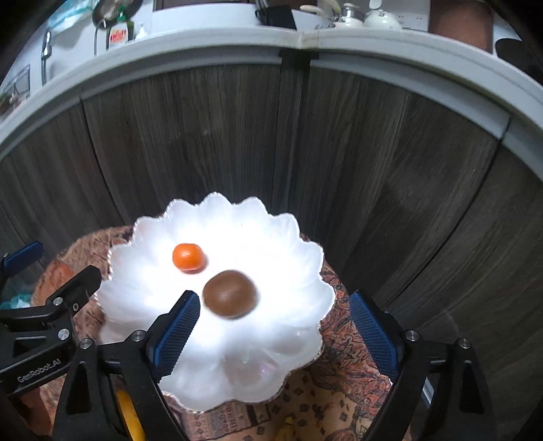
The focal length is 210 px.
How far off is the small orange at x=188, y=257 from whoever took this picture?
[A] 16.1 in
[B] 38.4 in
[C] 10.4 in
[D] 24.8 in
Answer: [C] 10.4 in
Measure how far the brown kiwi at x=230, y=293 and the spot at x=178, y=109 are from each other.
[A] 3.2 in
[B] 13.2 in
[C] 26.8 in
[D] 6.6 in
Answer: [B] 13.2 in
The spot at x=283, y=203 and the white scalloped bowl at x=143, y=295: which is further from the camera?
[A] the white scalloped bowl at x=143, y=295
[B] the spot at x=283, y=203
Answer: [B] the spot at x=283, y=203
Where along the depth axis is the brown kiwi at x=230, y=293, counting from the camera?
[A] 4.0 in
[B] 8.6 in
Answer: [B] 8.6 in
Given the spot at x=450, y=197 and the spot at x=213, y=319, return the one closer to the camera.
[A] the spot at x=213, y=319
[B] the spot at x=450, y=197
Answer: [B] the spot at x=450, y=197
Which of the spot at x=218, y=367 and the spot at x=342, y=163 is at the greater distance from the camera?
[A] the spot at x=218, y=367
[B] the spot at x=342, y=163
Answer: [B] the spot at x=342, y=163
